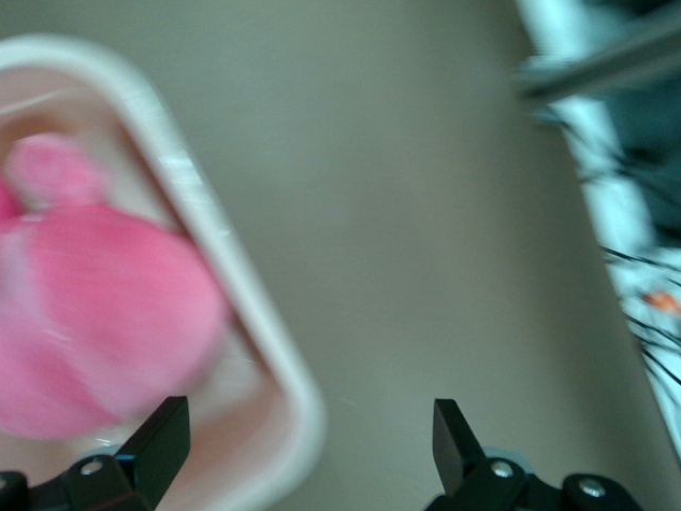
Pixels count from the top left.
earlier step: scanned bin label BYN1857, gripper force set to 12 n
What distance is the toy seen at x=93, y=320 from the camera at?

26 centimetres

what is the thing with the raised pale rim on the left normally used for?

it's normally used for holding or carrying things.

From the toy seen at x=93, y=320, how far is the spot at x=379, y=341?

29 centimetres

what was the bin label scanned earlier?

byn1857

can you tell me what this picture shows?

it's a blurry view from above of a pink fuzzy thing in a pale bin on a greyish surface, with black gripper fingers at the bottom edge.

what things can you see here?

a pink fuzzy object, a pale plastic bin, two black gripper fingers, a plain greyish surface and some dark cables on the right.

